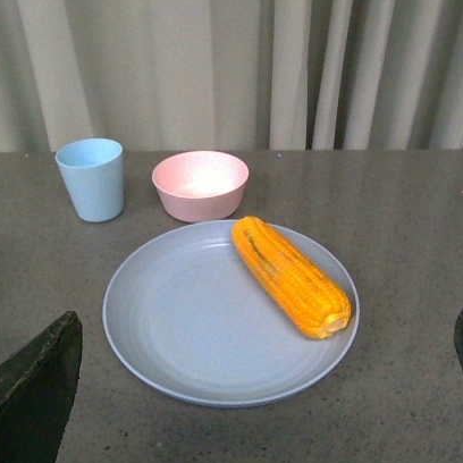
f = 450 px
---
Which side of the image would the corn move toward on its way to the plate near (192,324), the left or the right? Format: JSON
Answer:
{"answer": "left"}
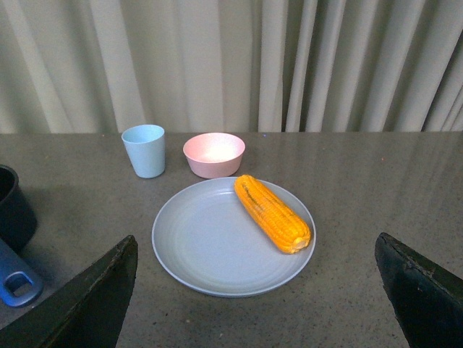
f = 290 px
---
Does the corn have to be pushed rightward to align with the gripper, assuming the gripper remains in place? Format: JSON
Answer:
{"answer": false}
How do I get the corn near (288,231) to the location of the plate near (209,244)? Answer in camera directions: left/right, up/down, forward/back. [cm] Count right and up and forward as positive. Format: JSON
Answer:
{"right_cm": -10.3, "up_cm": -2.4, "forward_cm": 3.3}
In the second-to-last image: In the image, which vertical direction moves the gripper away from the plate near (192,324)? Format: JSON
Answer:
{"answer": "up"}
